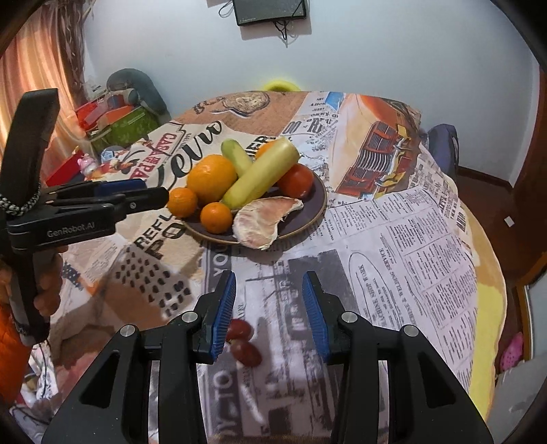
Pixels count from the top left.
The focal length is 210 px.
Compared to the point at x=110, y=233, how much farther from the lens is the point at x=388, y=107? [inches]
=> 11.7 inches
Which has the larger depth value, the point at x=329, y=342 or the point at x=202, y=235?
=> The point at x=202, y=235
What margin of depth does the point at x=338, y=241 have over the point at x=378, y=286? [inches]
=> 1.8 inches
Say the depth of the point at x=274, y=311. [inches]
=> 7.0 inches
